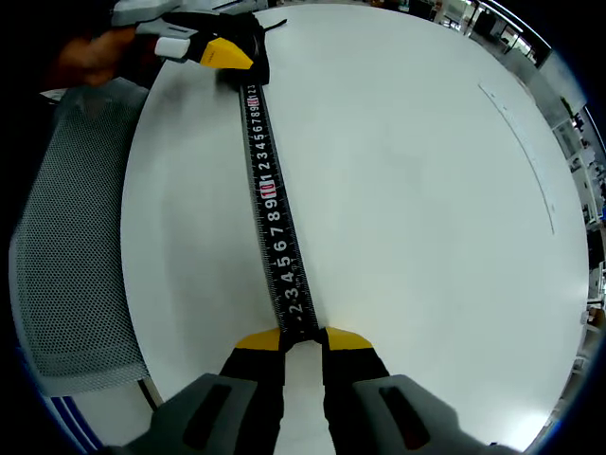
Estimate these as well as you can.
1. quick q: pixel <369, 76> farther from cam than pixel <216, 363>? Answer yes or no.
Yes.
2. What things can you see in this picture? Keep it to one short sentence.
A black tape measure stretched over a white table, gripper jaws, a hand holding a grey and yellow device, and a grey mesh chair.
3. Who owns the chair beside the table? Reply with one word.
Unknown
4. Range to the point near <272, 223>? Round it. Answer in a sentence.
I'd say 13 cm.
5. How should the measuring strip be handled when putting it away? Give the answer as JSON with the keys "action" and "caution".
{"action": "Keep hold of the free end and let the strip wind back slowly", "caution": "Do not let it snap back or bend it sharply"}
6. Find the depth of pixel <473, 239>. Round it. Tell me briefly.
Roughly 13 cm.
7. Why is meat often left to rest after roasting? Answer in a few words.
So it keeps its juices.
